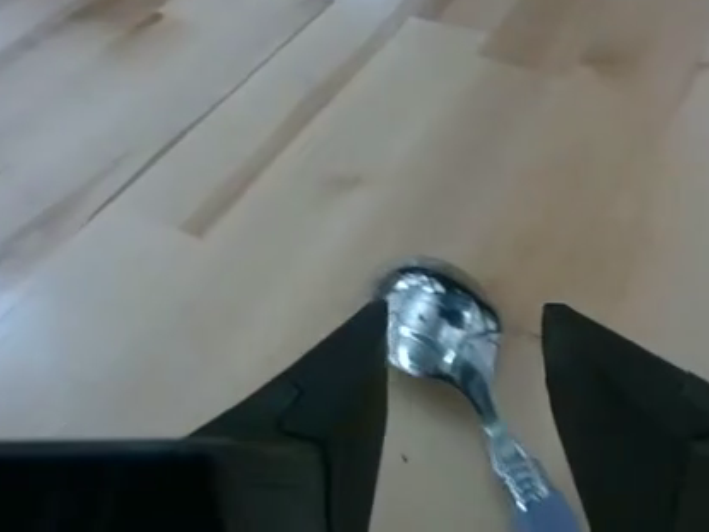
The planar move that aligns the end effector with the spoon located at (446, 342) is 0 inches to the left and 1 inch down.
